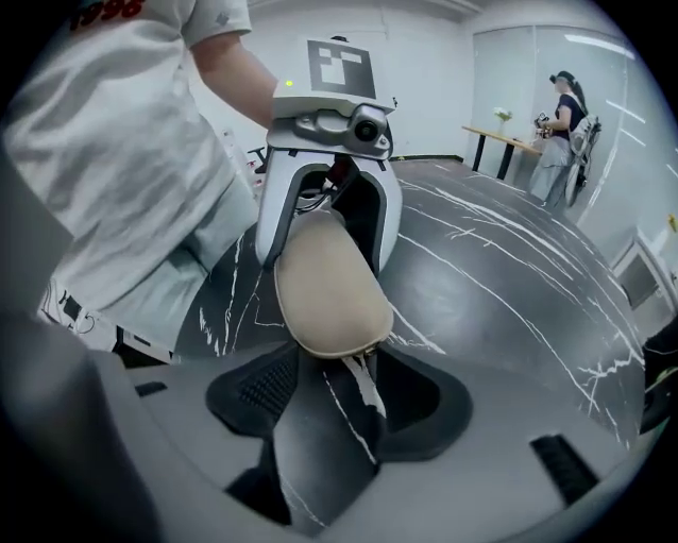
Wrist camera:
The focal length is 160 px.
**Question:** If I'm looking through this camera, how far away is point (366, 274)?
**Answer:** Maybe 4.4 in.

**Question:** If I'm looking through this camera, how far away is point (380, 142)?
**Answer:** Approximately 4.4 in.

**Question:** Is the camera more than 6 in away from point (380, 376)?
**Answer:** No

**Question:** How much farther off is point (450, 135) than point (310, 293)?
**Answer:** Depth difference is 76.5 in.

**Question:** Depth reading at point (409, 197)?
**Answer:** 10.6 in, roughly.

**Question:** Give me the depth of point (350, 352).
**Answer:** Around 3.7 in.

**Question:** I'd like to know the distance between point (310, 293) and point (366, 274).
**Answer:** Approximately 1.6 in.

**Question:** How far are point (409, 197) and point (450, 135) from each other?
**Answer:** approx 139.5 in

